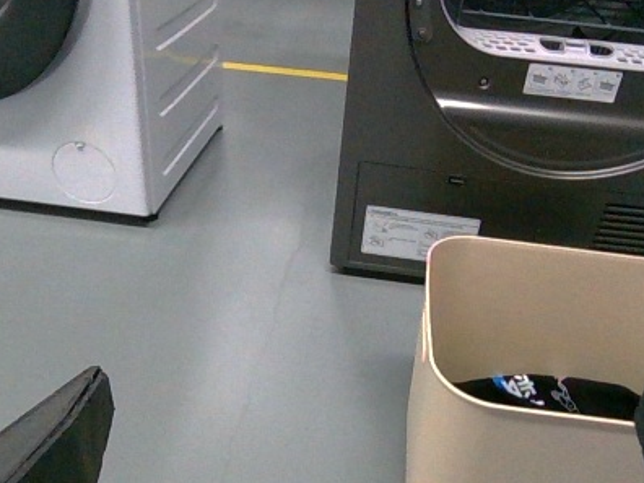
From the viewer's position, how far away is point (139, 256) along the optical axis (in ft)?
3.630

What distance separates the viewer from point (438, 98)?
0.899 meters

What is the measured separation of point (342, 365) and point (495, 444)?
1.290 ft

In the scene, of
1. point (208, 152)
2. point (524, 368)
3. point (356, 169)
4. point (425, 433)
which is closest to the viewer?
point (425, 433)

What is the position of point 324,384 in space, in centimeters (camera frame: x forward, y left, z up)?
(83.7, -0.3, -18.6)

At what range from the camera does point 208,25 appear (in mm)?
1313

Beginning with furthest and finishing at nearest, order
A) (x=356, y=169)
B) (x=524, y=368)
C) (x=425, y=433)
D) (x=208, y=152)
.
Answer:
(x=208, y=152) > (x=356, y=169) > (x=524, y=368) > (x=425, y=433)

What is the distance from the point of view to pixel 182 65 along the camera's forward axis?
1.213 m

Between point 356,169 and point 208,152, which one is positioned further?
point 208,152

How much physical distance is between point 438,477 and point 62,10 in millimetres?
808

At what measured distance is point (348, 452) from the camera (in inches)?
28.71

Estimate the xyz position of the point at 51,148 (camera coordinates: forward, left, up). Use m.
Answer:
(1.120, 0.468, 0.160)

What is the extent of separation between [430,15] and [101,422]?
0.844m

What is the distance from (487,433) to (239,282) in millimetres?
627

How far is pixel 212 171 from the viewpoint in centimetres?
144.7

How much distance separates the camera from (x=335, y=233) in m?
1.042

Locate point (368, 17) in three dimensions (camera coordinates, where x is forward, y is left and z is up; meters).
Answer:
(0.865, -0.060, 0.293)

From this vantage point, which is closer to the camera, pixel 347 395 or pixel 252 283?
pixel 347 395

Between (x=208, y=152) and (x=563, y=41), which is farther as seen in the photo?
(x=208, y=152)

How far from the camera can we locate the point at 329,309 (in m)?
1.005

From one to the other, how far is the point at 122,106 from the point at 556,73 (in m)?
0.661

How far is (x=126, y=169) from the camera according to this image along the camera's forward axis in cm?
112.4

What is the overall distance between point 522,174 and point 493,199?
0.054 m
